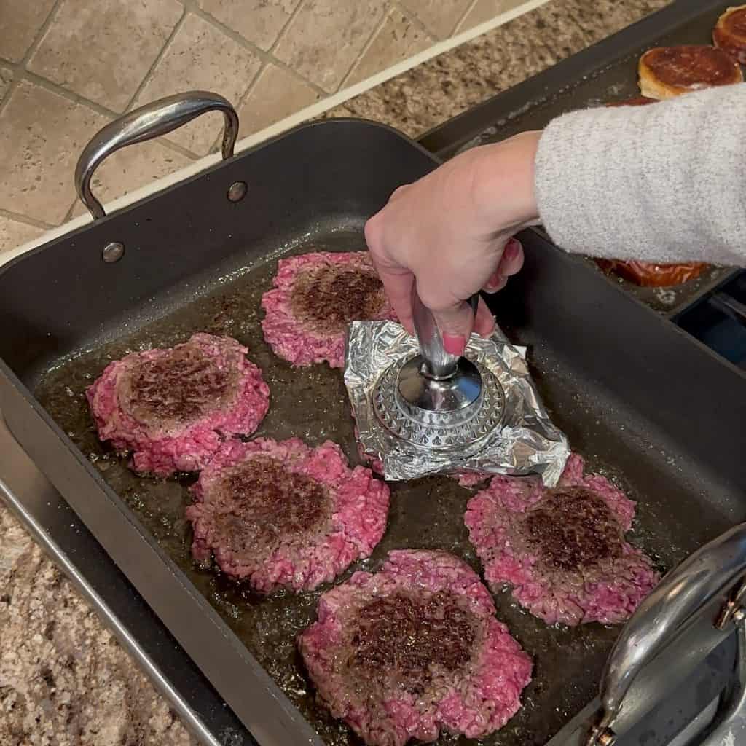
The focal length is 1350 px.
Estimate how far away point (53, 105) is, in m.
0.801
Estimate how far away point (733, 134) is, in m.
0.529
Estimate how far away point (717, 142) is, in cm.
53.0
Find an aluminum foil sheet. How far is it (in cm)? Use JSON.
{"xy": [497, 452], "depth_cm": 75.7}
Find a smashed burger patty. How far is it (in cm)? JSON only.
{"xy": [285, 513], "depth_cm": 72.7}
